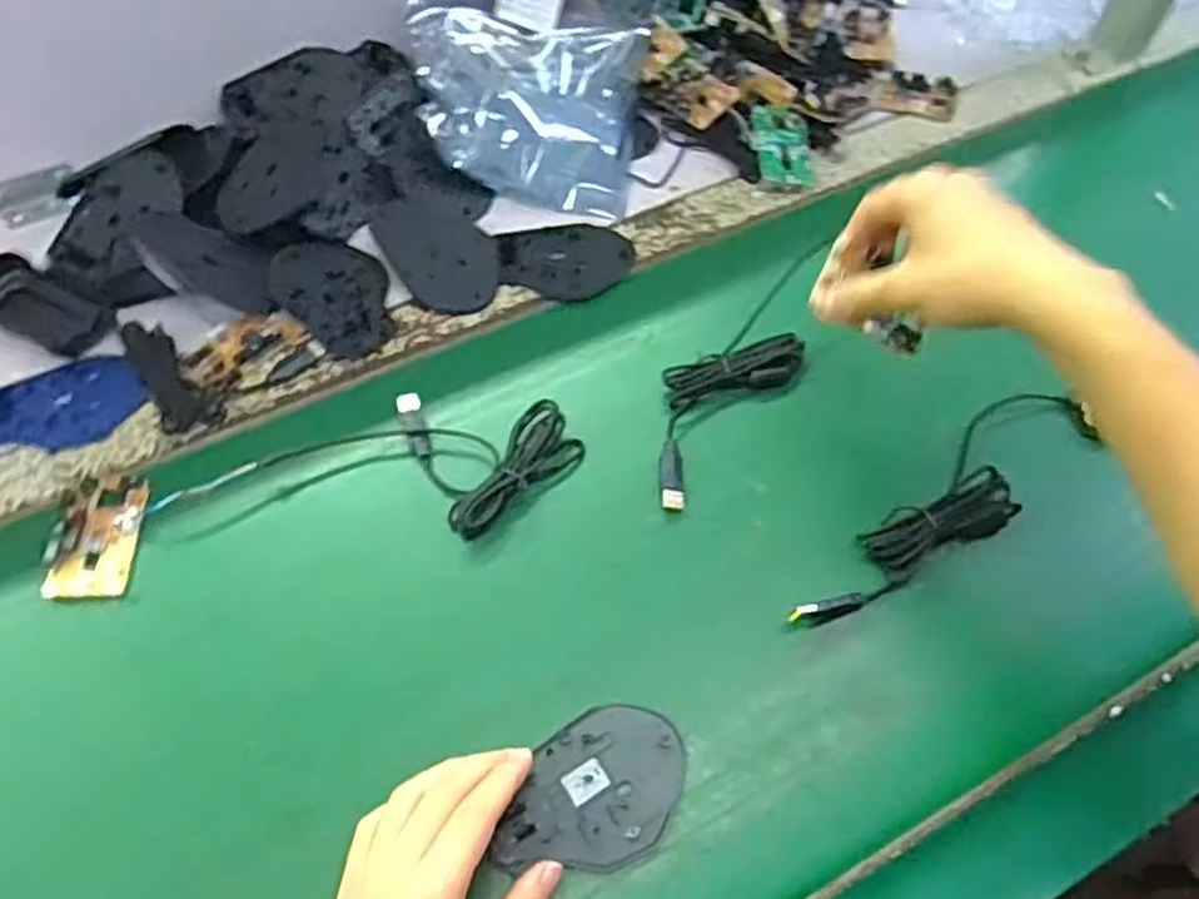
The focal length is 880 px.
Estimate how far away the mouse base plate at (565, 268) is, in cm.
65.5
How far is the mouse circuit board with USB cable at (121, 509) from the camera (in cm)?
53.5
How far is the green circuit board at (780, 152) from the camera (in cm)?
71.4
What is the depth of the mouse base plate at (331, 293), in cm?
62.0
